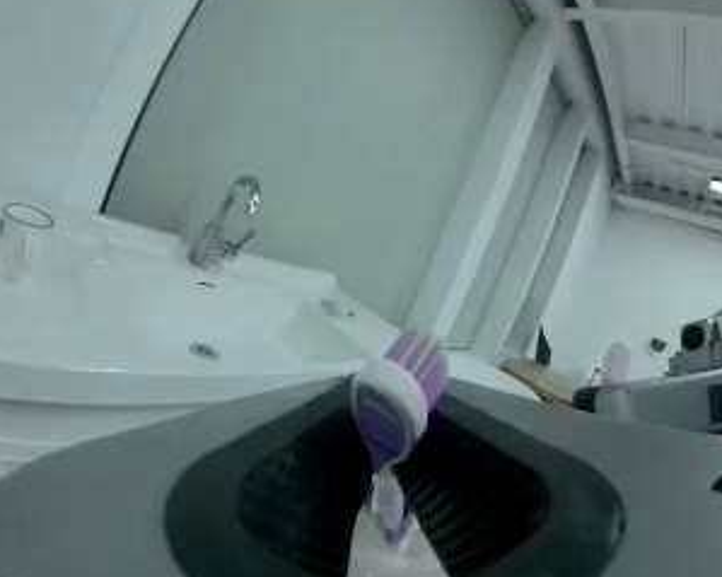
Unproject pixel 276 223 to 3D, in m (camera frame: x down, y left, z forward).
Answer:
(-0.210, 0.282, 1.181)

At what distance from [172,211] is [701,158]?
387.8 centimetres

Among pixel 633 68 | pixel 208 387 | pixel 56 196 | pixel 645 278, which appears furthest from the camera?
pixel 645 278

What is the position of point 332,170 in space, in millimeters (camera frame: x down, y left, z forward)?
(-415, 106, 1237)

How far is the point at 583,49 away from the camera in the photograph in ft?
6.21

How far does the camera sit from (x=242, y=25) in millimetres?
813

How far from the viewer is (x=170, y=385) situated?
43.2cm

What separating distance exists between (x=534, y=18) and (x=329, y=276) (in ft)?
6.34

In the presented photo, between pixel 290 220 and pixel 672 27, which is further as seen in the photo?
pixel 672 27

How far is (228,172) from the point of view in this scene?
996 mm

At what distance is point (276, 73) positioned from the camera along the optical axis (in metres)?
0.94

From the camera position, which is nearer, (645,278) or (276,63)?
(276,63)

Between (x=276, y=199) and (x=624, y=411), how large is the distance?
1125mm

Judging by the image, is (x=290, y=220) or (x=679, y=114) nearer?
(x=290, y=220)

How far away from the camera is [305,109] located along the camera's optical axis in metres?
1.06

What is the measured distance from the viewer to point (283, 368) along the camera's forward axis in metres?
0.58

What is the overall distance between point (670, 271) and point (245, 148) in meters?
4.70

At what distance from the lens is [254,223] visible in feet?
3.70

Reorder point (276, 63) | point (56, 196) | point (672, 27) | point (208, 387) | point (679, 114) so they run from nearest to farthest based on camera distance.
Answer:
point (208, 387) < point (56, 196) < point (276, 63) < point (672, 27) < point (679, 114)

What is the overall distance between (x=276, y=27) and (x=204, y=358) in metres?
0.92

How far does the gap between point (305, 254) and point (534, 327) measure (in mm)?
2631

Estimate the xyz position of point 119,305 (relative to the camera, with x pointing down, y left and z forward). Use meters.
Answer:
(0.049, 0.454, 0.638)

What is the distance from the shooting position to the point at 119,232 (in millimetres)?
736
